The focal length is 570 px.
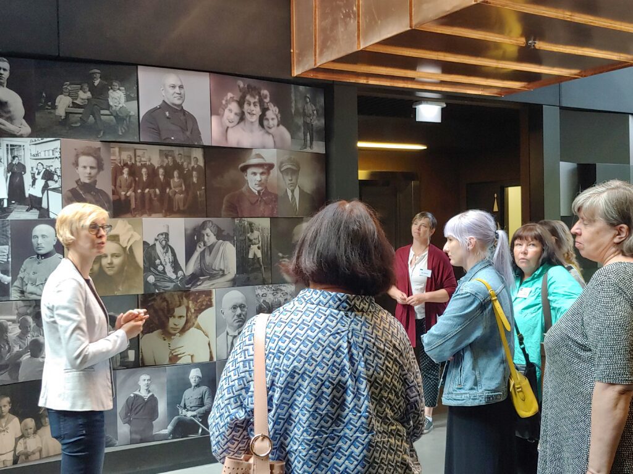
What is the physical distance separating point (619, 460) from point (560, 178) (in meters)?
4.95

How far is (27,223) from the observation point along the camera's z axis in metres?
3.57

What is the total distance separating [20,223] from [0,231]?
0.39 ft

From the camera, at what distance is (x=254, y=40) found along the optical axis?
4340 mm

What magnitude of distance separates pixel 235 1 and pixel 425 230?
2531 millimetres

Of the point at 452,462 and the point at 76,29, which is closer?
the point at 452,462

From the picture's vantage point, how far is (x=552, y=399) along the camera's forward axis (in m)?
2.02

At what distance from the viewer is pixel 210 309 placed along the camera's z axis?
13.9 feet

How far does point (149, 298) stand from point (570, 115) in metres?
5.01

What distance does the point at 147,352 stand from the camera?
4000 millimetres

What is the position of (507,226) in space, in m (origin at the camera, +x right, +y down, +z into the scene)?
(2.96, -0.17, 8.77)

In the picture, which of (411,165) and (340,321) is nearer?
(340,321)

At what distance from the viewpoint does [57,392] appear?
8.37 feet

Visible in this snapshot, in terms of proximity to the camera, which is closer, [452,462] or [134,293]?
[452,462]

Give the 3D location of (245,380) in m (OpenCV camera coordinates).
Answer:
(-0.18, 0.36, 1.43)

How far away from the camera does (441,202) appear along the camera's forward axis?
28.7 ft

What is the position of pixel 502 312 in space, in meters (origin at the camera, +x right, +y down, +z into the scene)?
(0.88, 0.36, 2.67)

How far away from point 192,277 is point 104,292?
0.61 meters

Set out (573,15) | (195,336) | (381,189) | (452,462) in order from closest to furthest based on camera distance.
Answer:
(452,462)
(573,15)
(195,336)
(381,189)

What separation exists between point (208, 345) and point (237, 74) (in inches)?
81.2

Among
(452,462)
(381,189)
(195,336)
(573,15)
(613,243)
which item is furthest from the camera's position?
(381,189)

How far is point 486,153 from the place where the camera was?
8.51m

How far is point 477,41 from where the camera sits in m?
3.72
